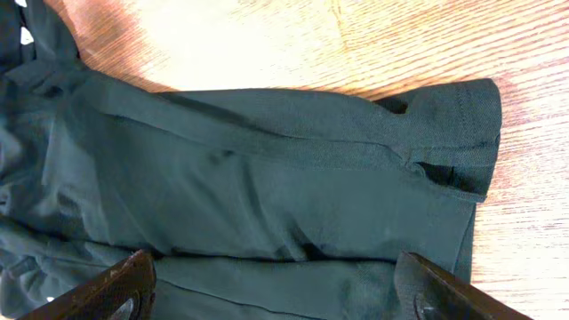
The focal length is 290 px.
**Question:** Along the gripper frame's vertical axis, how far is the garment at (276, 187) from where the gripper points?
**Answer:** 4.2 centimeters down

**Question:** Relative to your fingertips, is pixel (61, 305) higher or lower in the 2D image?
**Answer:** lower

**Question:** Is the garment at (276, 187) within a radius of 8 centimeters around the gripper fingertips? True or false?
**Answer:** false

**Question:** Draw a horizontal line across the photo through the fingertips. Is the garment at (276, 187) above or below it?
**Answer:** above

